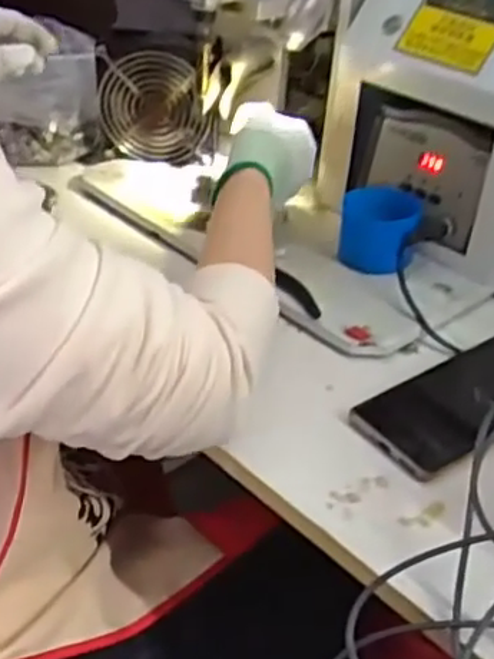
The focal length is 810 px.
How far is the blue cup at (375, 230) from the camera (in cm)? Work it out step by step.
Edges: (380, 186), (380, 275)
True size ≈ 7.5 cm
Size in pixels = 275 − 186 = 89 px
Distance from the camera = focal length × true size / size in pixels = 810 × 7.5 / 89 = 68.3 cm
